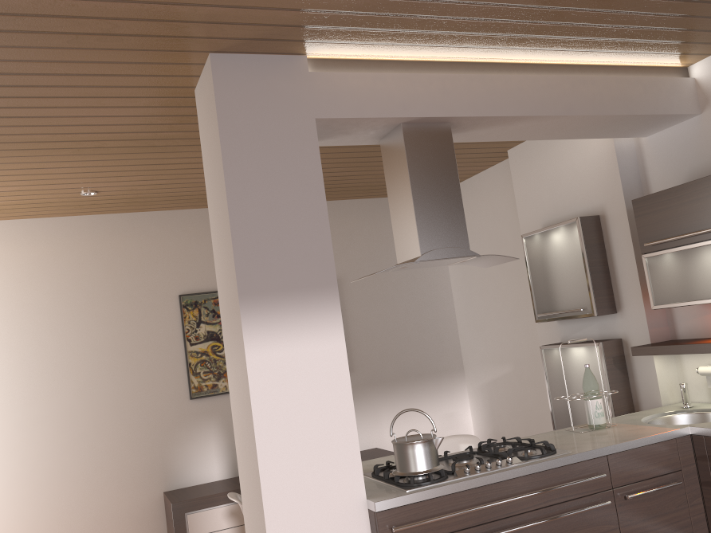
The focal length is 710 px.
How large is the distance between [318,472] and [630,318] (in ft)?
7.52

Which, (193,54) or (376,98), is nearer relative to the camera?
(193,54)

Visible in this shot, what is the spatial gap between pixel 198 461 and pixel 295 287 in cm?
310

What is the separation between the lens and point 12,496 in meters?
4.90

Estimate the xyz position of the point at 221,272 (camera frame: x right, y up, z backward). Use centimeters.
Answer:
(-56, -3, -294)

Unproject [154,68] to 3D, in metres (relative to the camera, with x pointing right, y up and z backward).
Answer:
(-0.81, 0.80, -2.84)

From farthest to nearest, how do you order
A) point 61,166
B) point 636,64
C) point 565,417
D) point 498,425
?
point 498,425 → point 565,417 → point 61,166 → point 636,64

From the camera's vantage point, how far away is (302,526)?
2636 mm

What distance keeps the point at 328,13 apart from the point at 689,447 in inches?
97.9

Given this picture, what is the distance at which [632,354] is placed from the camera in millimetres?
3907

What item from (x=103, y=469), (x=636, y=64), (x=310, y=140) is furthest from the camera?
(x=103, y=469)

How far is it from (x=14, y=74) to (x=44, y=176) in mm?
1532

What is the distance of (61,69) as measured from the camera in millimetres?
2739

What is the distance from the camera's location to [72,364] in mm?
5147

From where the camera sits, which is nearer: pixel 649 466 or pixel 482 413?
pixel 649 466

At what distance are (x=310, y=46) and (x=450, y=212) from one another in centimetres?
94

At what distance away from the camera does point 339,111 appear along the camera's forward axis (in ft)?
9.60

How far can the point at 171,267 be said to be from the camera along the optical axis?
5.49m

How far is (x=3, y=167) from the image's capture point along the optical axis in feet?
12.7

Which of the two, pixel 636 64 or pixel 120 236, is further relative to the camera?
pixel 120 236

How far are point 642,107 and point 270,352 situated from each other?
89.2 inches

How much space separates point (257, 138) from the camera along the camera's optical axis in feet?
9.14

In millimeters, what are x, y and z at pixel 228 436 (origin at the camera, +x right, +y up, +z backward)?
(-974, -1301, -5466)
